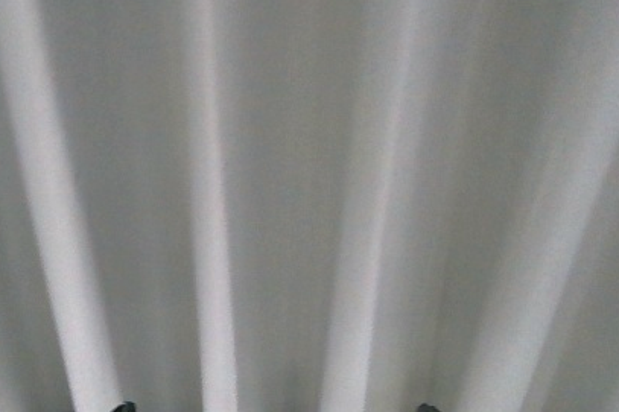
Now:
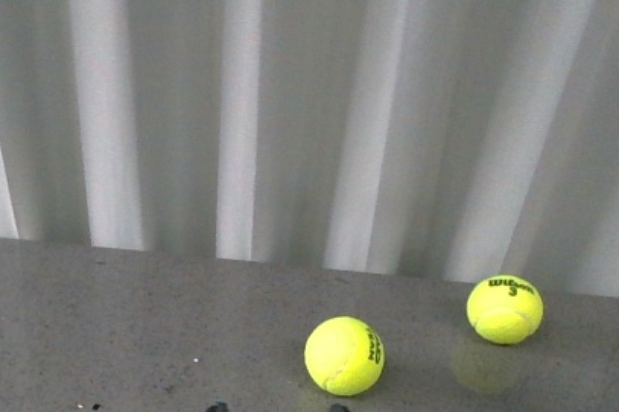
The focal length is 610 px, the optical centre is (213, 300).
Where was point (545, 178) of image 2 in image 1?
[544, 377]
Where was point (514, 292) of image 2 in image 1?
out of view
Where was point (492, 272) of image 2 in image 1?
out of view
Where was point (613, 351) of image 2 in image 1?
out of view
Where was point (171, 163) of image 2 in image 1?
[149, 363]
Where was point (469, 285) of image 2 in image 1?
out of view
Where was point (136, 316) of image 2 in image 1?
out of view
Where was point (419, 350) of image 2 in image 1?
out of view
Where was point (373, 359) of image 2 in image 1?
out of view
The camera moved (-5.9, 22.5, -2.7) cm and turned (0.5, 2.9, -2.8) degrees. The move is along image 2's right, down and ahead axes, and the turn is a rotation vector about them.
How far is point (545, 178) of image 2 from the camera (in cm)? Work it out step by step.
Match in image 1: (544, 377)
Lens distortion: small
Without the rotation = (544, 377) rotated by (-0.5, -2.9, 2.8) degrees = (501, 395)
Parallax in y = 395 − 178 = 217 px
Pixels from centre = 395 − 300 = 95 px
Depth = (focal length × move down − pixels from centre × move ahead) ÷ parallax = (610 × 22.5 − 95 × (-2.7)) ÷ 217 = (13725 − (-256.5)) ÷ 217 = 13981.5 ÷ 217 = 64.4 cm
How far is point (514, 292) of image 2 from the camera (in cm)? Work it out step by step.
Match in image 1: out of view, so can't triangulate
Depth by eye ≈ 58.6 cm
